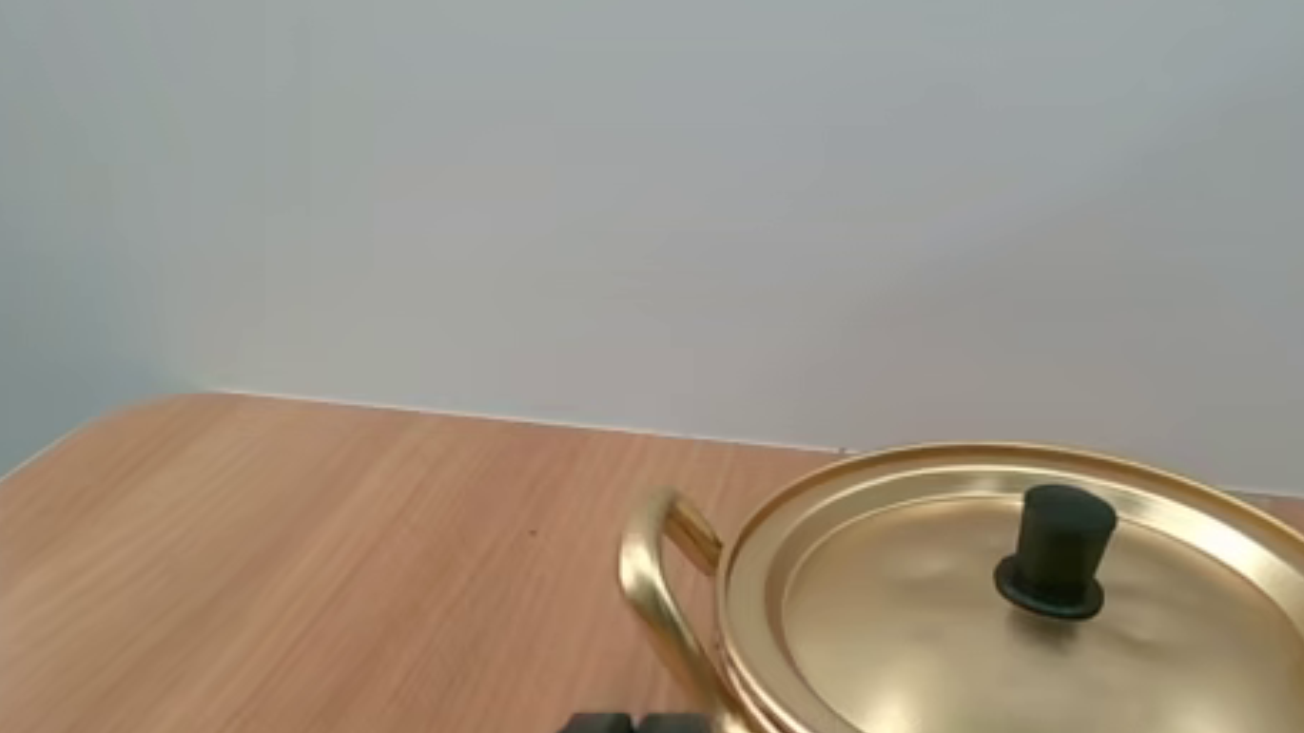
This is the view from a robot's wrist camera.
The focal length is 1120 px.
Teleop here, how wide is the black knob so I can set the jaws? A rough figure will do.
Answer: 20 millimeters.
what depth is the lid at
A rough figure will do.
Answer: 252 millimeters.
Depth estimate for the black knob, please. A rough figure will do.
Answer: 264 millimeters.
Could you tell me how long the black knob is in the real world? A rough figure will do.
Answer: 31 millimeters.
